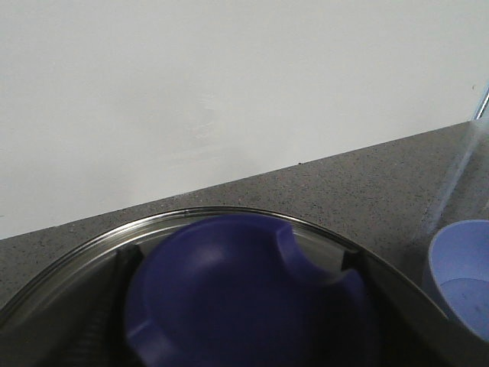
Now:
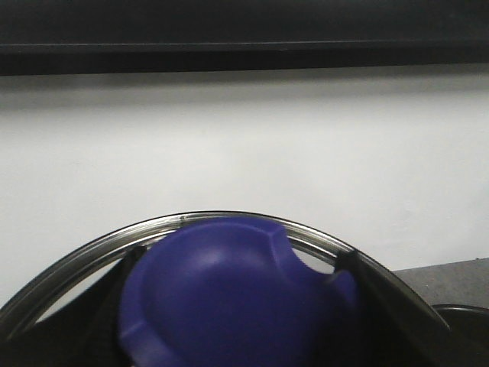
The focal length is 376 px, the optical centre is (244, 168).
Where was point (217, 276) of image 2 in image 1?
moved
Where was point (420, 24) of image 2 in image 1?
out of view
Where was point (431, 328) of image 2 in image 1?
on the gripper
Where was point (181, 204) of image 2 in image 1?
out of view
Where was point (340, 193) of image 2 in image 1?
[99, 80]
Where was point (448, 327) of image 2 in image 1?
on the gripper
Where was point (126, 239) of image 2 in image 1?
moved
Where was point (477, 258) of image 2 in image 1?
[299, 163]
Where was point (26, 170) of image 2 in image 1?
out of view
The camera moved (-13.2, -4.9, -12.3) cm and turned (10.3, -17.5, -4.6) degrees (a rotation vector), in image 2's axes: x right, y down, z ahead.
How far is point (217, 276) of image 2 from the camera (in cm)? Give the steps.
Match in image 1: it moved, so can't triangulate
Estimated depth ≈ 10.6 cm
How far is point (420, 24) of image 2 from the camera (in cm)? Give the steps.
Match in image 1: out of view, so can't triangulate
Estimated depth ≈ 33.7 cm
